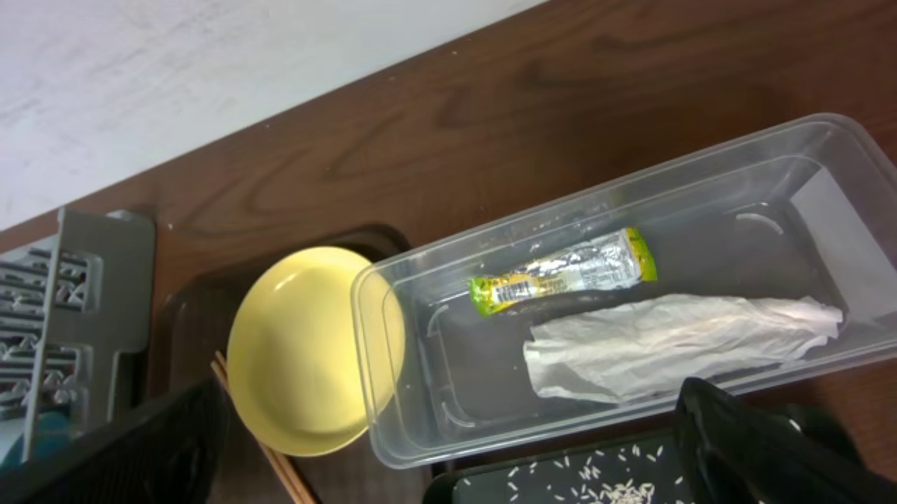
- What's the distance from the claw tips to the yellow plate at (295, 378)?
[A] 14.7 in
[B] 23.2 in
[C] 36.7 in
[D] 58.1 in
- A
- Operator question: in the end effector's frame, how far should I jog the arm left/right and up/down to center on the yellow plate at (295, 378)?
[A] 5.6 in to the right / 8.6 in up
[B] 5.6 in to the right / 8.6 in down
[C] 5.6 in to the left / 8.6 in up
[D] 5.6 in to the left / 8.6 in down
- D
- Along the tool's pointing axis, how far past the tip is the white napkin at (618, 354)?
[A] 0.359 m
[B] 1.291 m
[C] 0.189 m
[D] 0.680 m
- C
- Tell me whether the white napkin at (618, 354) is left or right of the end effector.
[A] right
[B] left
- A
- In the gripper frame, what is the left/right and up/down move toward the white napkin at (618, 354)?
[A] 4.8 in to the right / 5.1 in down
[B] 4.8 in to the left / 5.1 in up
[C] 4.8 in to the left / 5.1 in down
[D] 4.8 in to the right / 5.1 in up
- A
